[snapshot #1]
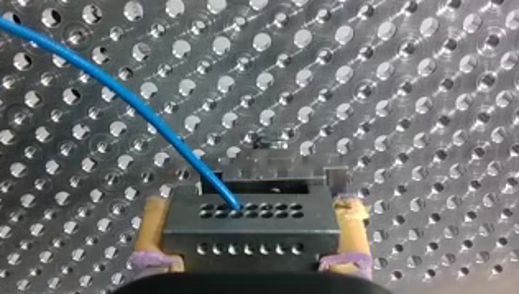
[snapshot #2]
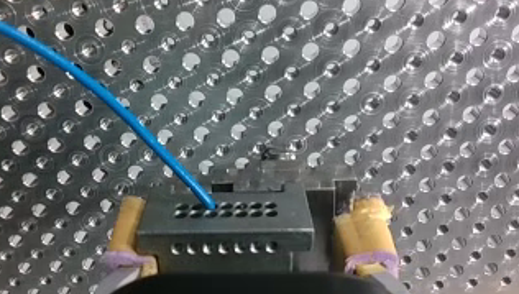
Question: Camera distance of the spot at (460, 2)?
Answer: 268mm

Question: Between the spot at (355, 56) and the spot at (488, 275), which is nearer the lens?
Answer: The spot at (355, 56)

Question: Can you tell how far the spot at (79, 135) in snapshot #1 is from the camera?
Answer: 310mm

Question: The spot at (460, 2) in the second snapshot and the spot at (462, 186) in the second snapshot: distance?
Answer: 114mm

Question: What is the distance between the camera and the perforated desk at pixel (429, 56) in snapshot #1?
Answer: 281mm

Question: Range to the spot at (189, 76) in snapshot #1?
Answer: 288mm

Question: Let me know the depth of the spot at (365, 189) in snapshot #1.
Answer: 322mm

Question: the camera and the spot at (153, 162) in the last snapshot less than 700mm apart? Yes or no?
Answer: Yes

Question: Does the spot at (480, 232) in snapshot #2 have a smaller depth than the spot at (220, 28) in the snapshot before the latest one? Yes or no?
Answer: No

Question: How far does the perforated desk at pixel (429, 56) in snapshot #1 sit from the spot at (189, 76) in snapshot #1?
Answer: 137mm

